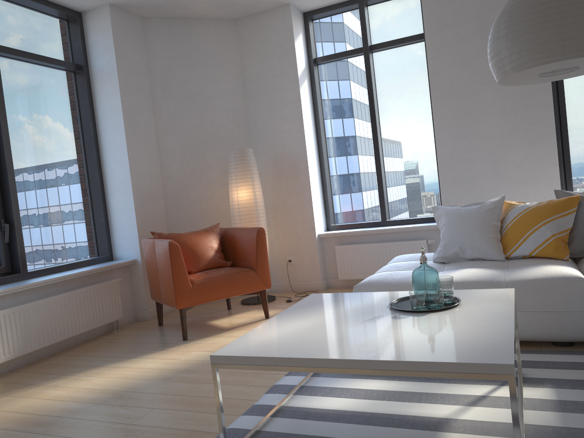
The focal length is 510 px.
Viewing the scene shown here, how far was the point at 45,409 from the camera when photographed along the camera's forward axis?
9.26ft

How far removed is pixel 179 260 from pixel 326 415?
1.98 metres

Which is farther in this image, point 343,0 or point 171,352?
point 343,0

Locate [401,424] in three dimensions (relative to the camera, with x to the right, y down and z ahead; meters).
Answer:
(0.46, 0.87, 2.14)

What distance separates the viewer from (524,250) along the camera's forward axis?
336 centimetres

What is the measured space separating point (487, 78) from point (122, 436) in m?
4.03

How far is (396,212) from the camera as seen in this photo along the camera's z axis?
5.41 meters

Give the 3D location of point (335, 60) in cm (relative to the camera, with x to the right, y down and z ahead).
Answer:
(47, -173, 552)

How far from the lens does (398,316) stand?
2.23 m

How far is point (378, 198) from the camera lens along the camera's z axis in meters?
5.35

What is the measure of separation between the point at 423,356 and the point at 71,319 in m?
3.27

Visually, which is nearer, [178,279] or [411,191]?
[178,279]

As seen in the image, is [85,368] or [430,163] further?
[430,163]

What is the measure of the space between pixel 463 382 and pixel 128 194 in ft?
11.4

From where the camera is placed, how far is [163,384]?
9.85 feet

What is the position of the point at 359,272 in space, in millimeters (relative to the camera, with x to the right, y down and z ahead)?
(688, 548, 5196)

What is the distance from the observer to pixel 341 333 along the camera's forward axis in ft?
6.75

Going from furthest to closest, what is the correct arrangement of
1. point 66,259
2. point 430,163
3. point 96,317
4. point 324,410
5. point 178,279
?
1. point 430,163
2. point 66,259
3. point 96,317
4. point 178,279
5. point 324,410

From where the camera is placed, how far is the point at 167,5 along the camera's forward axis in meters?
4.92

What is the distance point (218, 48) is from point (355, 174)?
1.99 m

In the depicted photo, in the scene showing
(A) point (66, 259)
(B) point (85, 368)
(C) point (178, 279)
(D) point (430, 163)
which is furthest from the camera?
(D) point (430, 163)

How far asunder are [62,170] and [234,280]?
6.38 feet

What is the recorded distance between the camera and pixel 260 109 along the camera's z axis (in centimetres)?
544
